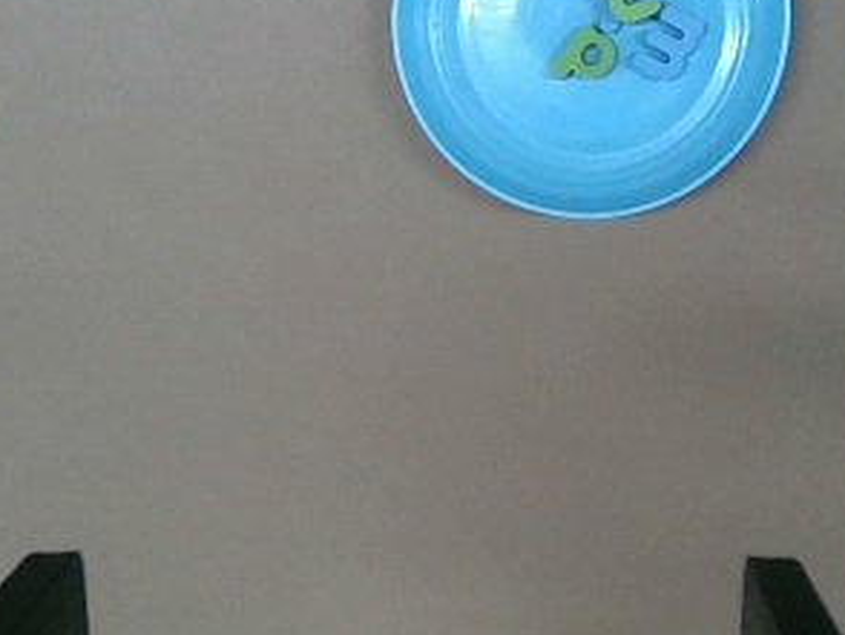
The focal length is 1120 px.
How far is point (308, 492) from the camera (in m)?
0.629
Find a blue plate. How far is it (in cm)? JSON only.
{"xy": [593, 12], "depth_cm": 57.6}
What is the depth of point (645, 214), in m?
0.595
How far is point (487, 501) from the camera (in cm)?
62.2
